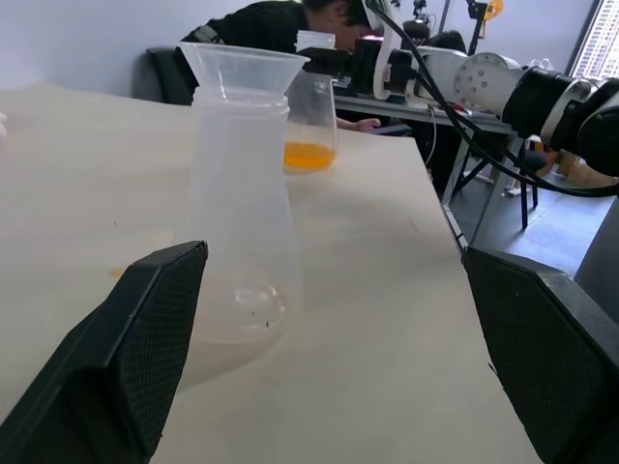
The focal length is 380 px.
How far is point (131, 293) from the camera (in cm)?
6.7
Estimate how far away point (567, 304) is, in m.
0.066
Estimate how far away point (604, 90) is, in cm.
31.4
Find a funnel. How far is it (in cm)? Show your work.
Pixel: (226, 70)
Edges: (238, 93), (244, 47)
Span in pixels = sqrt((244 - 238)**2 + (93 - 47)**2) = 46 px
Physical span ~ 1.7 cm
Distance from the camera = focal length * physical span / span in pixels = 380 * 1.7 / 46 = 14.0 cm
